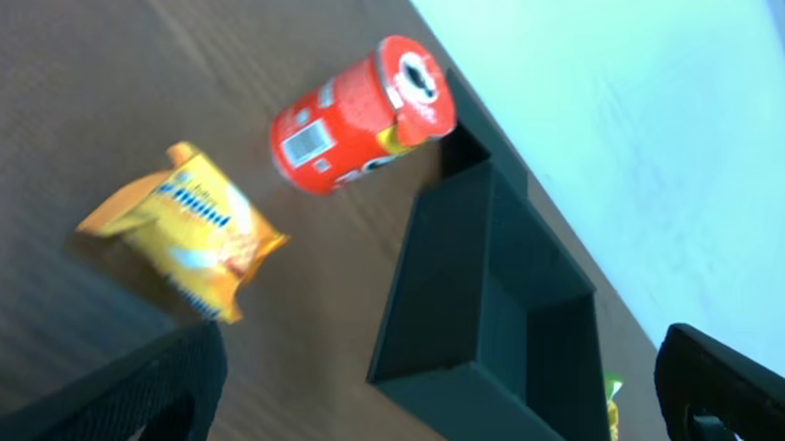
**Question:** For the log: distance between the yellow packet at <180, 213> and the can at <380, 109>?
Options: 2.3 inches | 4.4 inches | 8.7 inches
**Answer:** 4.4 inches

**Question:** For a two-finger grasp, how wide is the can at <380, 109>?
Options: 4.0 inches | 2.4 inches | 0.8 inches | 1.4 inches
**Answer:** 2.4 inches

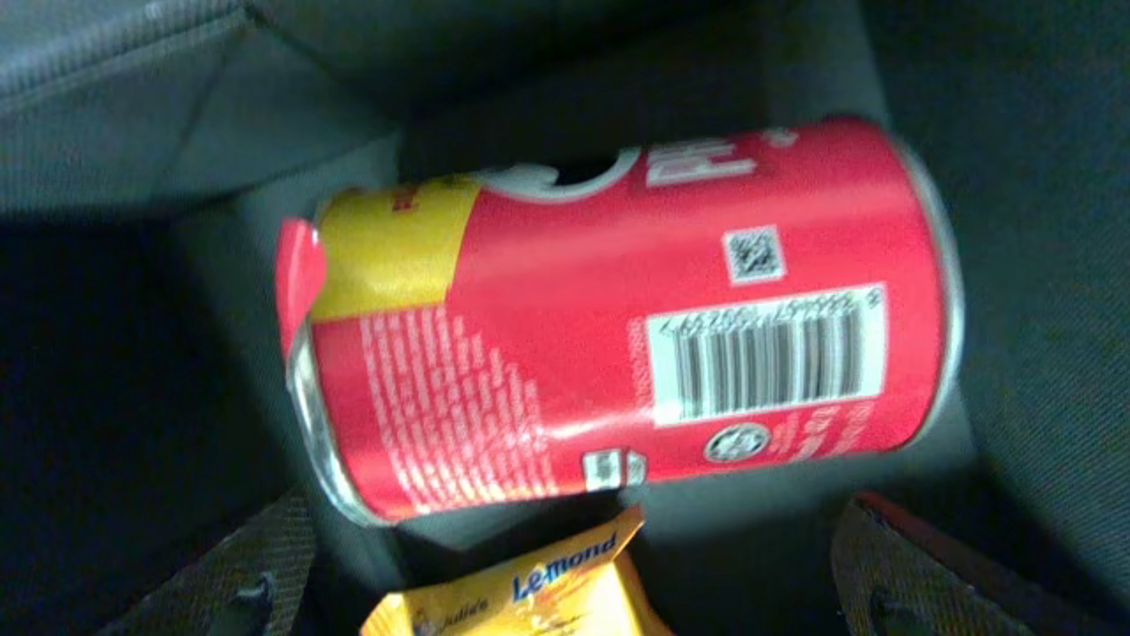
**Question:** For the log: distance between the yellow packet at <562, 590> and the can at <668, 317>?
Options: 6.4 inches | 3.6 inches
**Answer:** 3.6 inches

